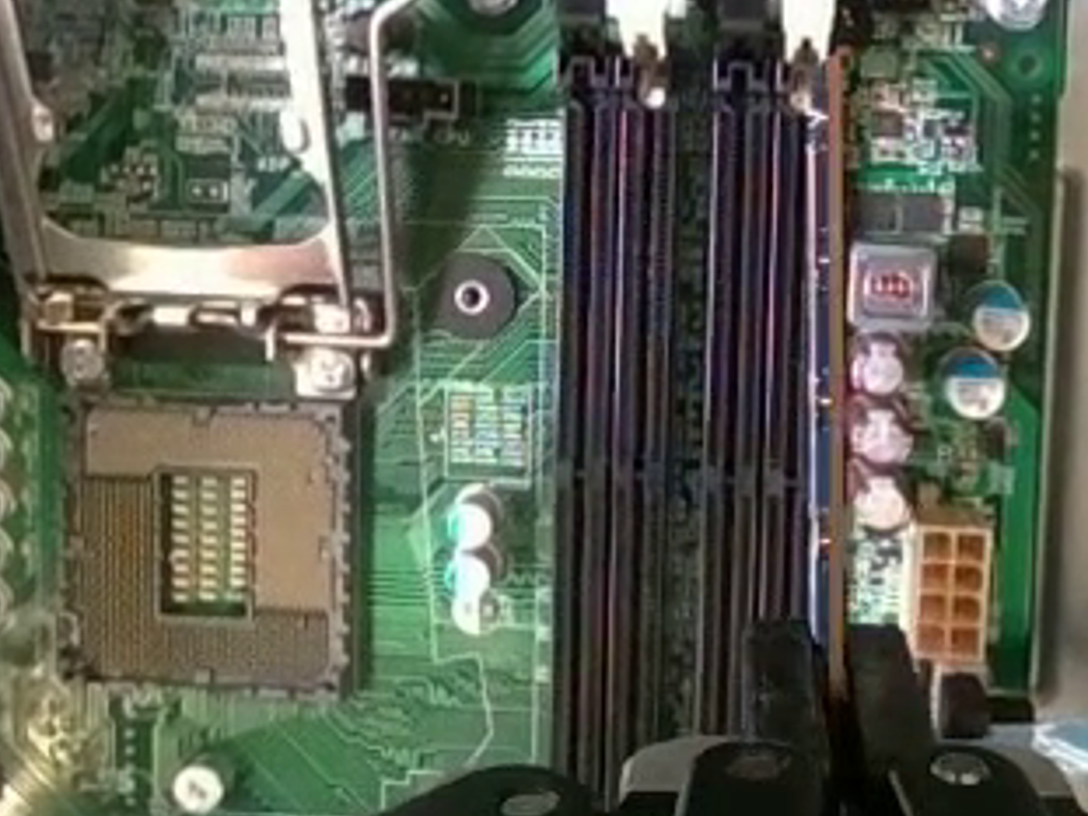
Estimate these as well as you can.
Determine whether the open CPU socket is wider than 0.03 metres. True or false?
True
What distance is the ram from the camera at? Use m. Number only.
0.188
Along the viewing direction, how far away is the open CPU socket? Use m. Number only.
0.198
